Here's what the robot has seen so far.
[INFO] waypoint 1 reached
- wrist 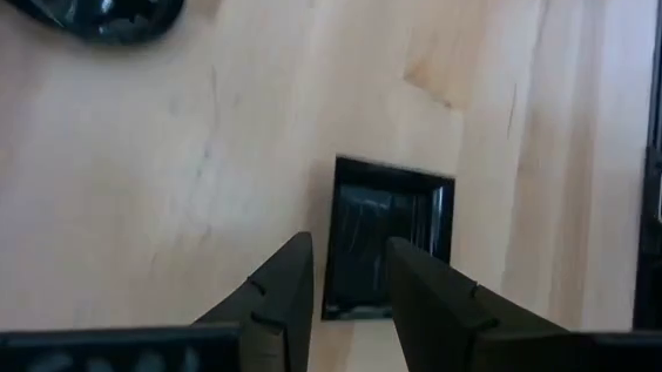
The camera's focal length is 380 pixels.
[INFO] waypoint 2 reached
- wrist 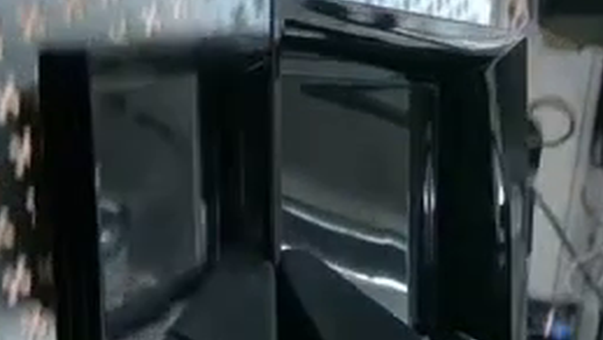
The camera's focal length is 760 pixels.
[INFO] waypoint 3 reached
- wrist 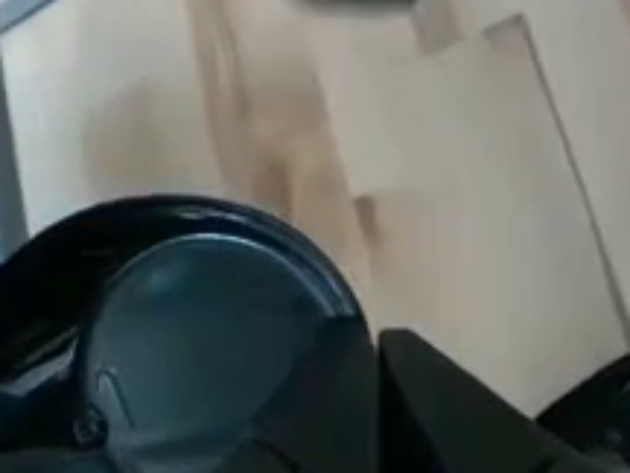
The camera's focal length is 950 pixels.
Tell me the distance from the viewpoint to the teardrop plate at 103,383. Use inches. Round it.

approx. 5 inches

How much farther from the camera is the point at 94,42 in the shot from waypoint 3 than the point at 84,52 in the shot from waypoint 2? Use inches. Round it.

13 inches

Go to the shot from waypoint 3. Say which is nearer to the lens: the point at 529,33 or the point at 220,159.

the point at 529,33

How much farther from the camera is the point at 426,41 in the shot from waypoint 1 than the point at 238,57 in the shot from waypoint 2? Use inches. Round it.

1 inch

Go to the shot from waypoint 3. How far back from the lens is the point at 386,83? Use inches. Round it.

approx. 15 inches

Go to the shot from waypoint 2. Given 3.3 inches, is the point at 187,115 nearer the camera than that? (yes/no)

no

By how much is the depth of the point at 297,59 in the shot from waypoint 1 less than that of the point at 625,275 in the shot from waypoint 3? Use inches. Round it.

7 inches

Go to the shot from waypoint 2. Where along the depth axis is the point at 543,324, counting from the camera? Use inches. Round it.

approx. 36 inches

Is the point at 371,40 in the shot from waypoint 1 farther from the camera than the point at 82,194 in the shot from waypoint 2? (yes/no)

yes

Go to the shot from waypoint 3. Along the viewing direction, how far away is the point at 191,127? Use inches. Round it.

approx. 17 inches

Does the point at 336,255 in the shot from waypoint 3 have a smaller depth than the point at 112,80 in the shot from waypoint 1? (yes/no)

no

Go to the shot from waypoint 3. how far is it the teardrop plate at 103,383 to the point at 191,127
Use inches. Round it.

approx. 12 inches

